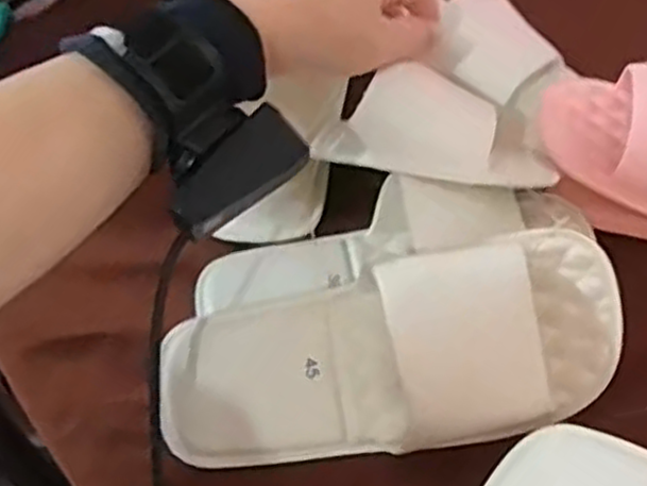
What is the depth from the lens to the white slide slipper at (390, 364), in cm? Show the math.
Edges: (160, 408), (621, 313)
Actual size parallel to the image plane ≈ 23.5 cm
Size in the image = √((621 - 160)² + (408 - 313)²) = 471 px
Focal length ≈ 790 px
Distance from the camera = focal length · actual size / size in the image = 790 · 23.5 / 471 = 39.4 cm
